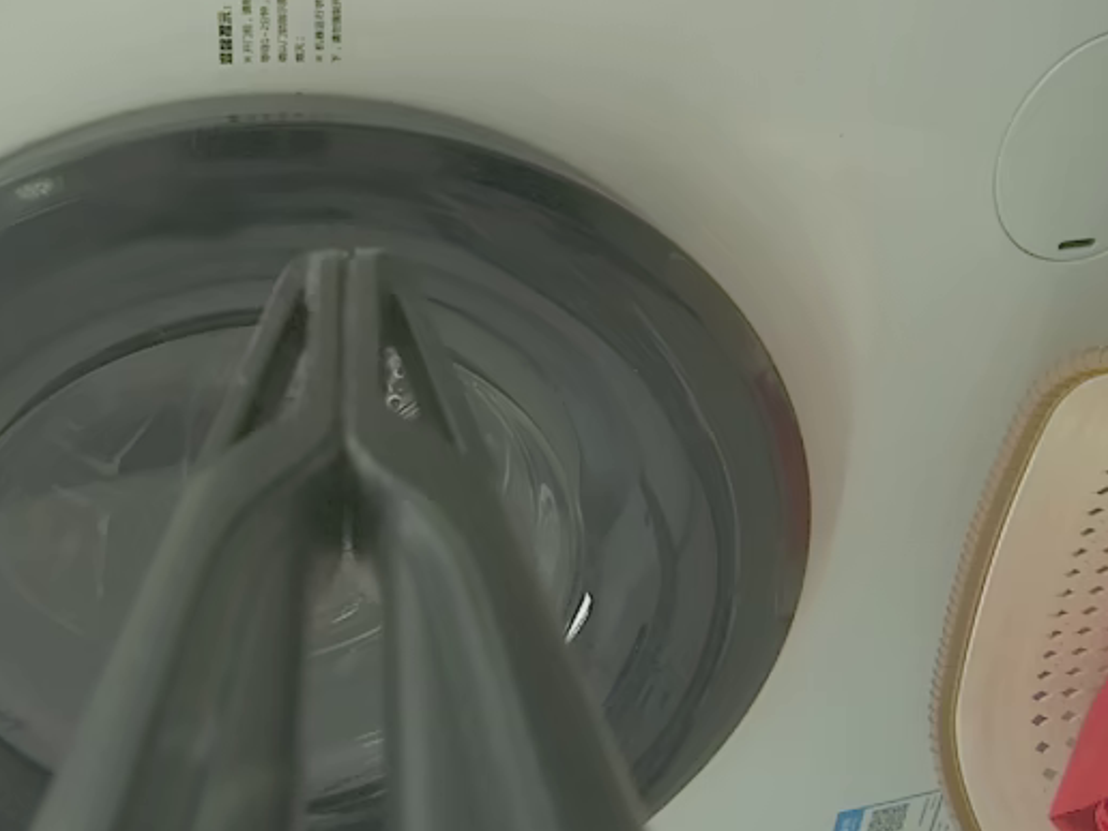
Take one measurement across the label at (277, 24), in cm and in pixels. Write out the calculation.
True size ≈ 4.9 cm
Endpoints: (215, 24), (344, 24)
Size in the image = 344 − 215 = 129 px
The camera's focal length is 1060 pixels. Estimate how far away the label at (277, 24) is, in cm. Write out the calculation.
Distance = focal length × true size ÷ size in the image = 1060 × 4.9 ÷ 129 = 40.3 cm
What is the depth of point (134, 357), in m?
0.450
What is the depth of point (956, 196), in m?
0.469
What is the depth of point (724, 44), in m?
0.428
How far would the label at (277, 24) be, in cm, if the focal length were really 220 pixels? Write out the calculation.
Distance = focal length × true size ÷ size in the image = 220 × 4.9 ÷ 129 = 8.4 cm
